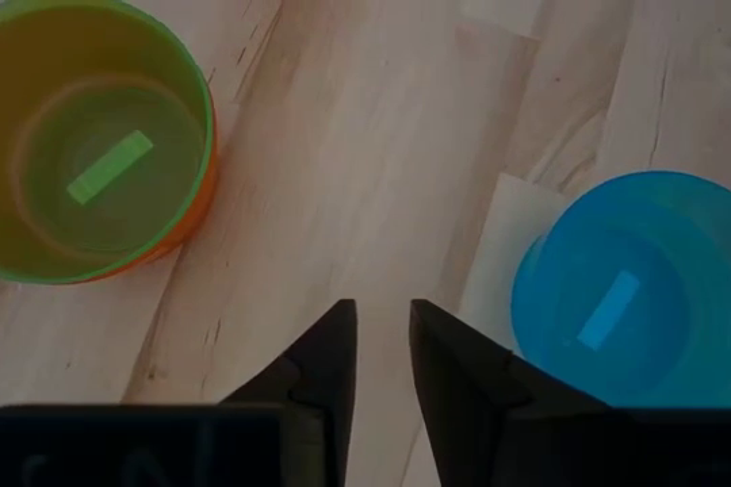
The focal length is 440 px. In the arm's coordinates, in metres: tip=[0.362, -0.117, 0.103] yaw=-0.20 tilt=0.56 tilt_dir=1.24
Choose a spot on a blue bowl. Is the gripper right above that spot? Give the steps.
Blue bowl: at (646, 303)
Spot straight below the gripper: (349, 332)
Error right in the picture ≈ 0.155 m
Error up in the picture ≈ 0.014 m
Picture right, in the arm's axes = (cos(yaw), sin(yaw)) = (cos(-0.20), sin(-0.20)) = (0.980, -0.199)
Picture up, in the arm's axes = (-sin(yaw), cos(yaw)) = (0.199, 0.980)
Move = error right × picture right + error up × picture up = 0.155 × (0.980, -0.199) + 0.014 × (0.199, 0.980) = (0.155, -0.017) m
New position = tip + move = (0.362, -0.117) + (0.155, -0.017) = (0.517, -0.134) m
Distance to move = √(0.155² + (-0.017)²) = 0.156 m
Lined up (within 0.02 m)? 0.156 ≥ 0.02, so no
